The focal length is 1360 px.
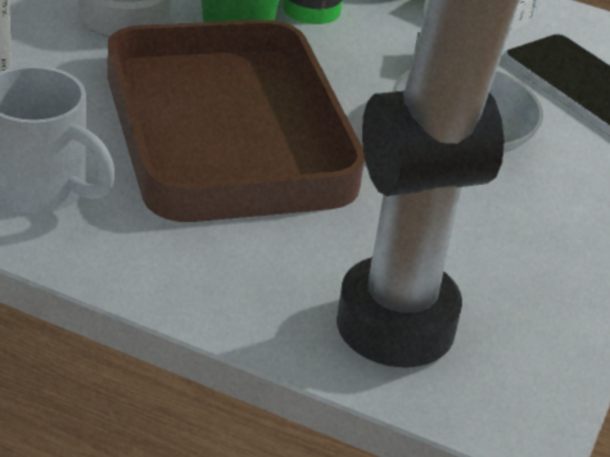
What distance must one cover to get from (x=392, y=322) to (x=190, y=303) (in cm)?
13.6

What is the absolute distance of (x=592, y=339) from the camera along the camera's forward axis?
890mm

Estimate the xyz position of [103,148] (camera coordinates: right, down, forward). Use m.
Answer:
(-0.133, -0.053, 0.896)

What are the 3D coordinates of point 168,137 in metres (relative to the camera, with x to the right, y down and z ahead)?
(-0.102, -0.068, 1.014)

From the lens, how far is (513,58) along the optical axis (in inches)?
45.19

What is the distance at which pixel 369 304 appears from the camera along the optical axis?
0.841 metres

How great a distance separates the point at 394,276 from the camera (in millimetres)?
824

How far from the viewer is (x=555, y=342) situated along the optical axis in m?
0.884

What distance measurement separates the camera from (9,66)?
97.1 cm

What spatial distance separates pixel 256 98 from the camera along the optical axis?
106.8cm

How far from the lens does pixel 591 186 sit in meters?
1.026

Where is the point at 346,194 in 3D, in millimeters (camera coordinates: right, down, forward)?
(29, -24, 968)

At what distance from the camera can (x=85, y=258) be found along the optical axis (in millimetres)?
902
